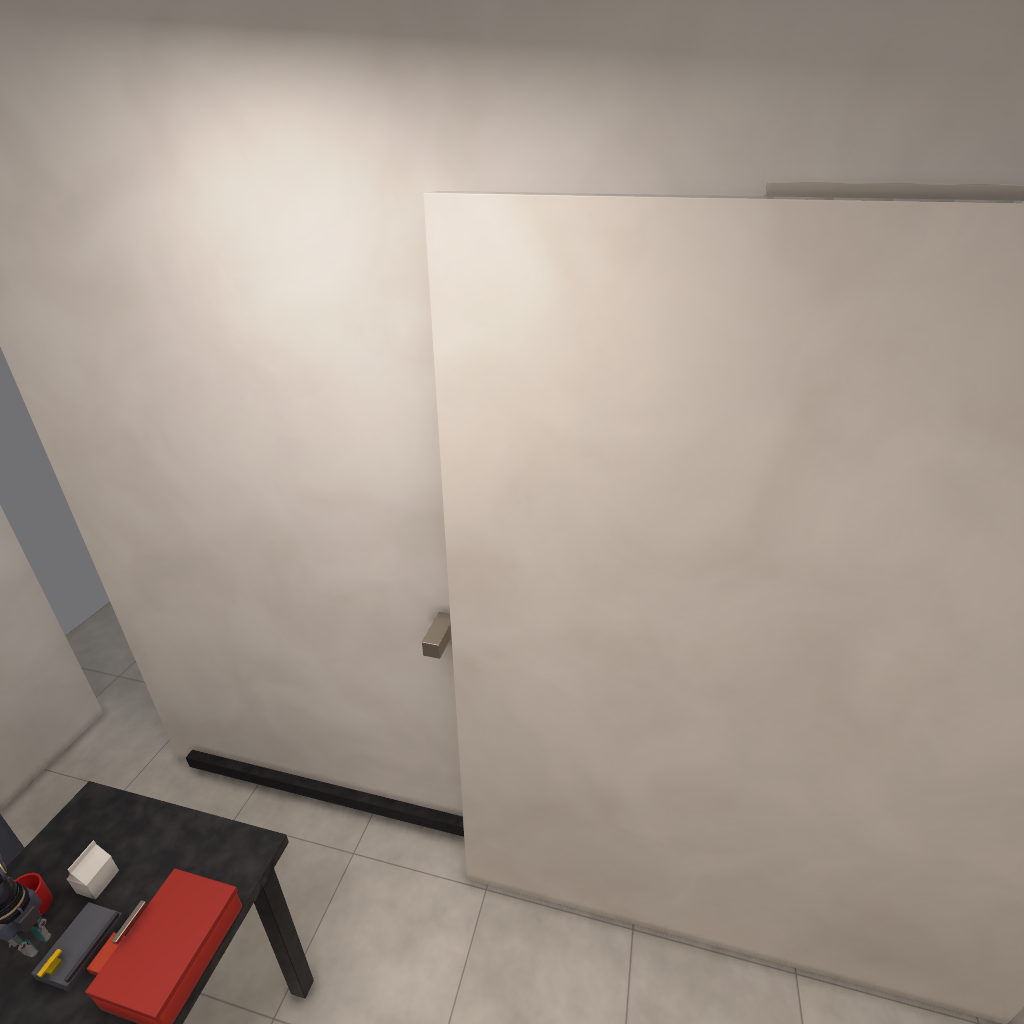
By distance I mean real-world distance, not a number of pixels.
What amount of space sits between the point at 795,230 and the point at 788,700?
0.98m

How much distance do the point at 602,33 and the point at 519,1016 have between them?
239.9cm

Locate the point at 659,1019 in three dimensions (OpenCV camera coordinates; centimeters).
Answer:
(43.2, 148.6, 175.8)

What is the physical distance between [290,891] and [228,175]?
7.112ft

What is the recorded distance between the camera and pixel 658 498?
1190 millimetres

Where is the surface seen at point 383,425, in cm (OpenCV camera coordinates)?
(-31.2, -21.0, 145.8)

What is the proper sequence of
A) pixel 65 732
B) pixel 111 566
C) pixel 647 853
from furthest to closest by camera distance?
pixel 65 732 → pixel 111 566 → pixel 647 853

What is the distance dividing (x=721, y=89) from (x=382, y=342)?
0.80 m

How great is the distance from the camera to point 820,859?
1595 mm

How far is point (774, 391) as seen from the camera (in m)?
1.03

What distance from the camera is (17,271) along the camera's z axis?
1.50 m

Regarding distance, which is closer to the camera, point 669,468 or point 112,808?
point 669,468

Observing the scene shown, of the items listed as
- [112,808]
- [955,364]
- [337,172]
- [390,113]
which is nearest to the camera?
[955,364]

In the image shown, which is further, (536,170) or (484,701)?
(484,701)

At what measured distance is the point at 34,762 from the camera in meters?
2.42

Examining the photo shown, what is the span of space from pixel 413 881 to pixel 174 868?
3.027ft

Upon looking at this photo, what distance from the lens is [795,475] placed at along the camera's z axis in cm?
109.9

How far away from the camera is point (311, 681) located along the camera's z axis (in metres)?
2.03

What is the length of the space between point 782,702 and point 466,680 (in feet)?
2.53

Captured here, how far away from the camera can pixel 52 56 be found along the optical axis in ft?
4.00

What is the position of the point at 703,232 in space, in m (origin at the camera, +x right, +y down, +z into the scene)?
(0.301, -0.439, 0.943)

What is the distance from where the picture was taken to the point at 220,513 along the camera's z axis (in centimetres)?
174.2

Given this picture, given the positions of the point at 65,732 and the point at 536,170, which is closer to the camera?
the point at 536,170
